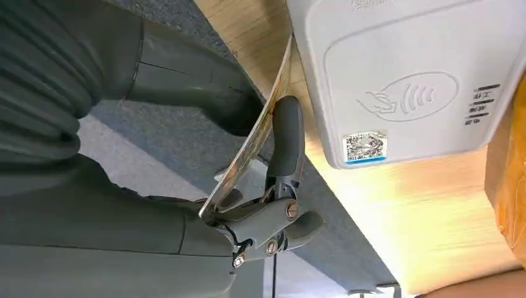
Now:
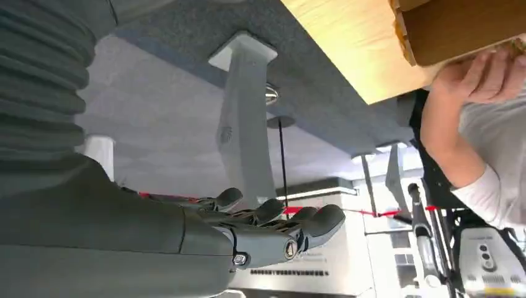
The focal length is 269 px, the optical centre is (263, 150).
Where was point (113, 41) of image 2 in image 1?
[125, 144]
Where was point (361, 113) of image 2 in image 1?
[363, 248]
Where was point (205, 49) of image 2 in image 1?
[214, 165]
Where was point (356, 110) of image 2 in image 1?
[358, 245]
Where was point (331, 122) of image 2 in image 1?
[331, 253]
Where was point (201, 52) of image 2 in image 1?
[209, 167]
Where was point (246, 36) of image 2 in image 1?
[258, 161]
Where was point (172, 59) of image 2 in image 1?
[179, 169]
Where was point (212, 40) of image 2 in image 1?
[223, 158]
